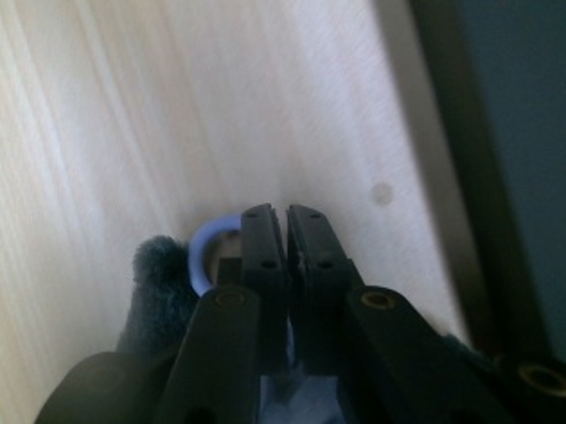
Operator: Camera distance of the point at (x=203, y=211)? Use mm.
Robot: 116 millimeters
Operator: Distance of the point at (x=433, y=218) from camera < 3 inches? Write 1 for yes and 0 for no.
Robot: 0
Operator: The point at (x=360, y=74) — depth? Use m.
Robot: 0.112 meters
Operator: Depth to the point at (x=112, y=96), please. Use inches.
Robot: 4.5 inches
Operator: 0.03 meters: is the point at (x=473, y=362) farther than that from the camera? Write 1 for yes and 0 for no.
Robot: 1
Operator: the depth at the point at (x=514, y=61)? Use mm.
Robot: 109 millimeters
